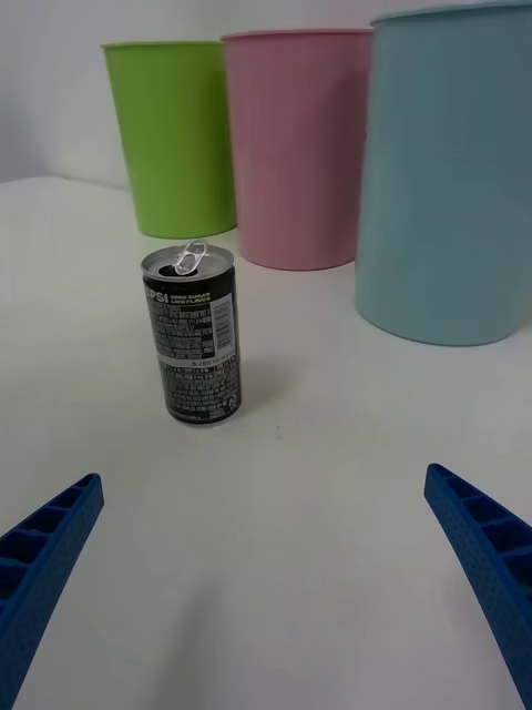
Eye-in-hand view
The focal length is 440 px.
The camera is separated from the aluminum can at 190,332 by 242 mm.
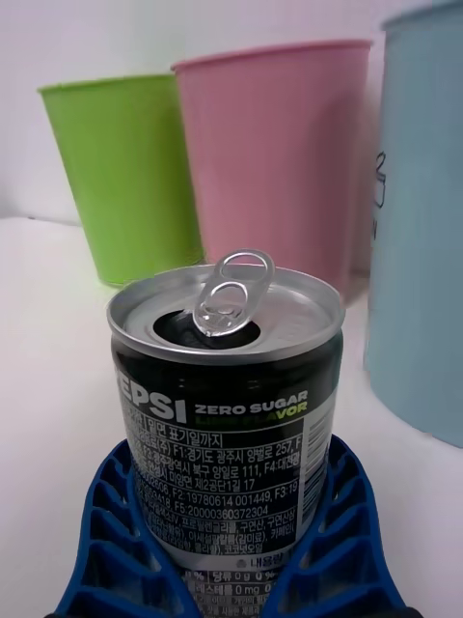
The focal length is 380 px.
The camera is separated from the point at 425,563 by 173 mm.
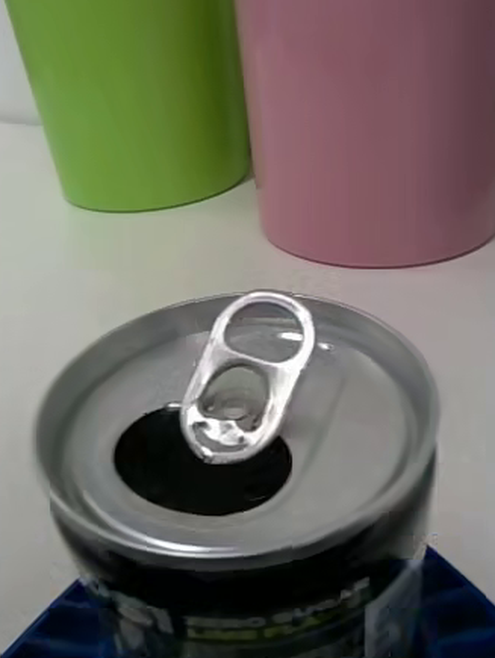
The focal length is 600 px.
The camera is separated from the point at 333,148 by 299 mm.
